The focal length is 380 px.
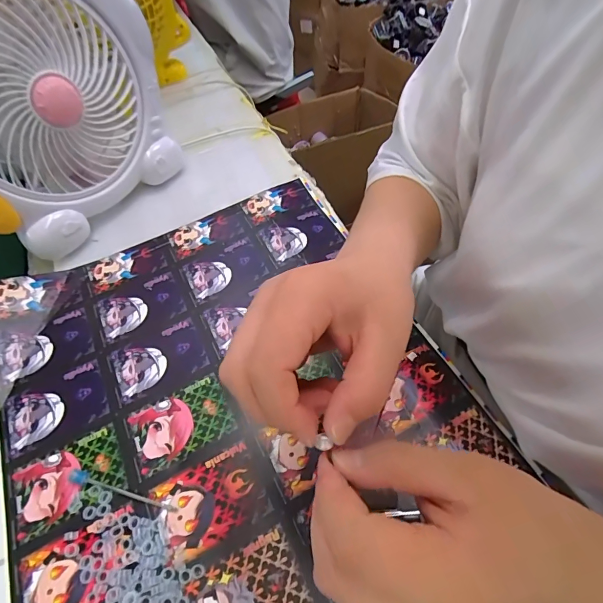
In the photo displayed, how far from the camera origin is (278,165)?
499 mm

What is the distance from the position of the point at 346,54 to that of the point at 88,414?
1.51 metres

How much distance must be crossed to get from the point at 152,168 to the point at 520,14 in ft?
1.27

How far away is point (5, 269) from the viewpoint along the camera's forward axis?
78.0 centimetres

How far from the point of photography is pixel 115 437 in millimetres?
315

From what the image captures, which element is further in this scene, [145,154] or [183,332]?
[145,154]

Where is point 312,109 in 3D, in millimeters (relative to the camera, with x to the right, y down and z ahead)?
(31, -569, 1133)

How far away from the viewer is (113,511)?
0.927 feet

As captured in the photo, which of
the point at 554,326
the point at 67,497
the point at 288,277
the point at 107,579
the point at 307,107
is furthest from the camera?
the point at 307,107

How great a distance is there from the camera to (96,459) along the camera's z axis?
1.001ft

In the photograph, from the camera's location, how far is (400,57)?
1.15m

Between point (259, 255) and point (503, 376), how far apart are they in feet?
0.84

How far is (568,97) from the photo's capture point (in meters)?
0.19

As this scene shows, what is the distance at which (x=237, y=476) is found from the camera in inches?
11.58

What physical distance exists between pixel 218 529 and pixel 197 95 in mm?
594

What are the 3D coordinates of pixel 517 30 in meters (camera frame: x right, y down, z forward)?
(0.121, -0.152, 0.213)

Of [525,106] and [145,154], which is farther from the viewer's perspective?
[145,154]

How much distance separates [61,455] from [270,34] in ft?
3.12

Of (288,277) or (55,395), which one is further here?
(55,395)

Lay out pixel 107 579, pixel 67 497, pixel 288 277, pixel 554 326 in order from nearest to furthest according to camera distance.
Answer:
pixel 288 277
pixel 554 326
pixel 107 579
pixel 67 497

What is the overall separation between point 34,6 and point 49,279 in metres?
0.24

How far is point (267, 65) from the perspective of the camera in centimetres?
96.2

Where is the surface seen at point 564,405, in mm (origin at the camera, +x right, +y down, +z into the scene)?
(154, 61, 224)
